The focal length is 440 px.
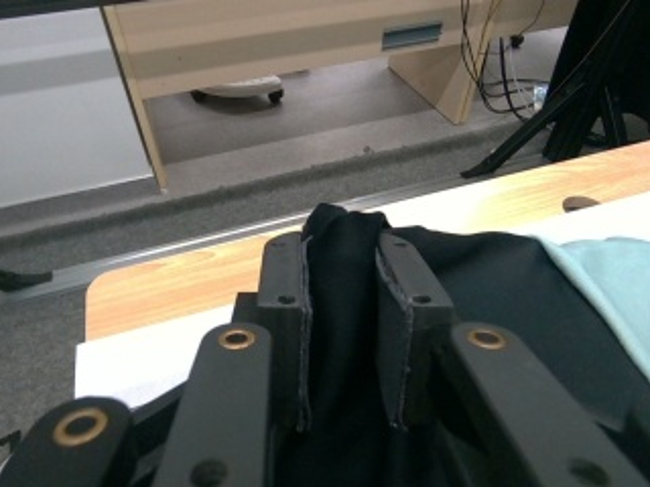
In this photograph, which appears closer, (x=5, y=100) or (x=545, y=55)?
(x=5, y=100)

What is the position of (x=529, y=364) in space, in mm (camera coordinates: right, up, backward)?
(29, -17, -66)

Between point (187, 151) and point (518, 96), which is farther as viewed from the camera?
point (518, 96)

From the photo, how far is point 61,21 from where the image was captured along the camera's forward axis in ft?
3.34

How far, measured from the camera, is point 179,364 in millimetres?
348

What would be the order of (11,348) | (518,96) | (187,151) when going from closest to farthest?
(11,348) < (187,151) < (518,96)

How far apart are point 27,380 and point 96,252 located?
41.1cm

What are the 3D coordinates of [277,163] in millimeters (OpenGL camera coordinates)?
(-173, 287, -1568)

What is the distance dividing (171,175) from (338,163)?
58.9 cm

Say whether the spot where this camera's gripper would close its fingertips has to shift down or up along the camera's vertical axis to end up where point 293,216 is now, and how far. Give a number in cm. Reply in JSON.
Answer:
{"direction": "up", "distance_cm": 9.4}

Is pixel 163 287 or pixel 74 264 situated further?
pixel 74 264

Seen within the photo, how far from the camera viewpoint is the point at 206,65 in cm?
126.7

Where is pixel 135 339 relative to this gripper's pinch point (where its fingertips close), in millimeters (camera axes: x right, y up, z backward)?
(-162, -74, -248)

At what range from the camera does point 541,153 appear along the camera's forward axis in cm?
162.6

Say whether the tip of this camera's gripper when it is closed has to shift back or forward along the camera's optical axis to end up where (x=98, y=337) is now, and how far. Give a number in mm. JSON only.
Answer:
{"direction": "forward", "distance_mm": 270}

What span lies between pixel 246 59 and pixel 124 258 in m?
0.69

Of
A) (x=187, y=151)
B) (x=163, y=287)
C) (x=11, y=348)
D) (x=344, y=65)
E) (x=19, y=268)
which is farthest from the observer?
(x=344, y=65)

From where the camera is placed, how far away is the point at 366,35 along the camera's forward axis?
1.39 metres

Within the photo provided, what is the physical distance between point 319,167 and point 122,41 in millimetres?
725

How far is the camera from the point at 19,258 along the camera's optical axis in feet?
3.99

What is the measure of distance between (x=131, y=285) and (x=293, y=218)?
0.96m

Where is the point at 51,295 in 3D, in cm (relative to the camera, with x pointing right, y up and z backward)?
(-73.5, -13.9, -112.7)

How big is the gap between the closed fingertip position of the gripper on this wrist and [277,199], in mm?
1341

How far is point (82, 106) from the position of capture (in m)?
1.16

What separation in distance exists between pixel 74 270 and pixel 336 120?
110.7 centimetres

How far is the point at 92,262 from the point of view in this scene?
1.22m

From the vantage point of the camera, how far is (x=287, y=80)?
200.6cm
